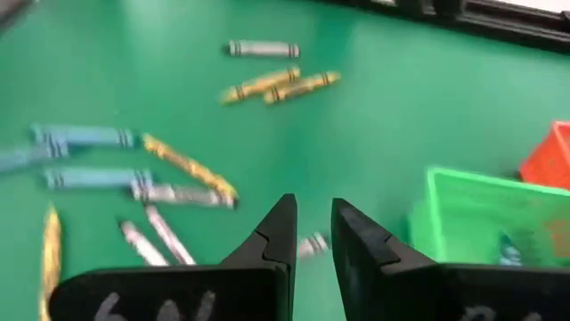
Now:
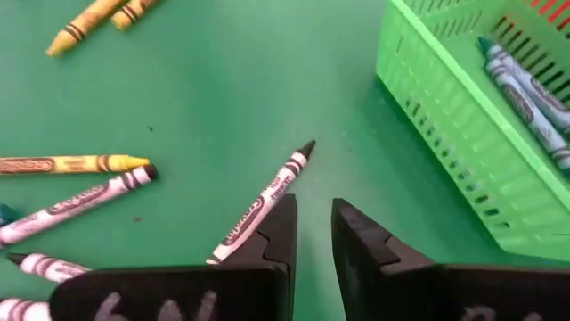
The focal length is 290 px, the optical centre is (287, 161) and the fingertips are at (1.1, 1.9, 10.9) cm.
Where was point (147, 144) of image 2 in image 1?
[242, 177]
